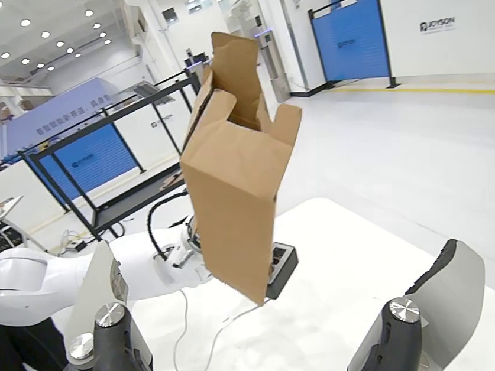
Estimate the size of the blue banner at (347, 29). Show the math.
True size: about 85.8 cm
Edge pixels: (343, 3), (356, 78)
Apparent size = sqrt((356 - 343)^2 + (78 - 3)^2) = 76 px
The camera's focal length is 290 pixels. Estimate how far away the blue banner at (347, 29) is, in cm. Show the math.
Distance from the camera = focal length * true size / apparent size = 290 * 85.8 / 76 = 327.4 cm
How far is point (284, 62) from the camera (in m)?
4.261
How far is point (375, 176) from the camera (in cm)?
187.0
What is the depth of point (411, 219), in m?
1.434
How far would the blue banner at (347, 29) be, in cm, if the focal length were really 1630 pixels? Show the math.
Distance from the camera = focal length * true size / apparent size = 1630 * 85.8 / 76 = 1840.2 cm
